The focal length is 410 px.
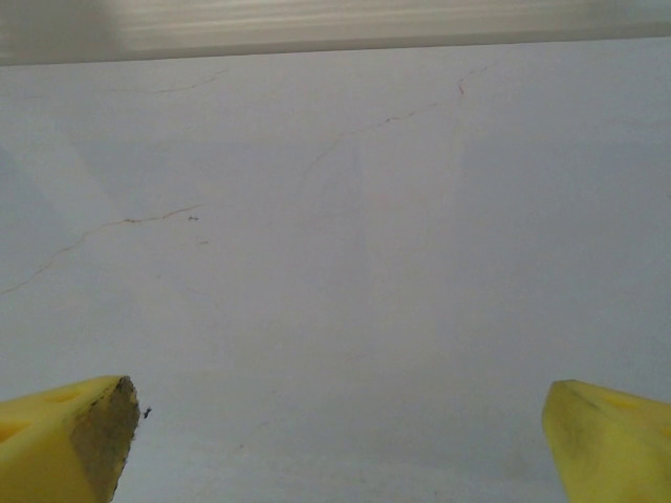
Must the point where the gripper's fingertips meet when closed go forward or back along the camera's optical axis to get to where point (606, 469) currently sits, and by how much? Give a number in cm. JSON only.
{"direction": "back", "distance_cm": 2.0}

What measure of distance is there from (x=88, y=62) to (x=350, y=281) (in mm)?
454

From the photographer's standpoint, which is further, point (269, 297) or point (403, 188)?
point (403, 188)

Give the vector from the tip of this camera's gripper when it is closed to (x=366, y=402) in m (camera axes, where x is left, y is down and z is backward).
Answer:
(-0.012, 0.028, -0.072)

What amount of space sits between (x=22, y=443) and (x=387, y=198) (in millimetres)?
206

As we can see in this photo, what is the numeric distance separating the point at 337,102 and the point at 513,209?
16.4 centimetres

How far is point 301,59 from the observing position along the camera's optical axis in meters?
0.378

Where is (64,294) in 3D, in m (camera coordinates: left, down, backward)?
(0.146, 0.024, -0.221)

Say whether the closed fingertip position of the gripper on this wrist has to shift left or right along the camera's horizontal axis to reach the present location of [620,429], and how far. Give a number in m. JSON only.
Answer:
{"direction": "right", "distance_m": 0.048}

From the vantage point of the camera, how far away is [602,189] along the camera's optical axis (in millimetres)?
229

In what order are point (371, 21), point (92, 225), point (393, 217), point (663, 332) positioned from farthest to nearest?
point (371, 21), point (92, 225), point (393, 217), point (663, 332)

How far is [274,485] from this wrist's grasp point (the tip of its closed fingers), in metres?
0.080

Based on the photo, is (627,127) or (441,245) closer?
(441,245)

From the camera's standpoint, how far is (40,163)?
0.311m

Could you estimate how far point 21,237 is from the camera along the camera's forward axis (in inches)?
10.12

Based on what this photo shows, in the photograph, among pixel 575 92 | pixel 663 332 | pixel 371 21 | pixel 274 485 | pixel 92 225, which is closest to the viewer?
pixel 274 485

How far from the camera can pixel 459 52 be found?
352 millimetres

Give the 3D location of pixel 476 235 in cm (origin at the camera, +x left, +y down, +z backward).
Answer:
(-7.6, -0.9, -21.7)

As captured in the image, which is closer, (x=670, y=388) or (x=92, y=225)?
(x=670, y=388)

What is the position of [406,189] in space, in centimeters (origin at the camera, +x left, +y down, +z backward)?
(-4.4, -3.7, -24.7)

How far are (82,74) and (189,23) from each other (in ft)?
0.394

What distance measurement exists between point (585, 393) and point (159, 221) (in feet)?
0.775

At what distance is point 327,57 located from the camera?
0.375m

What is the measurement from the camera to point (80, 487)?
76 millimetres

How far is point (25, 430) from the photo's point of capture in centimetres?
6.7

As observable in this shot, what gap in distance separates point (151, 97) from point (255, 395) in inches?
11.86

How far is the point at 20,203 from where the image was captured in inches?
11.04
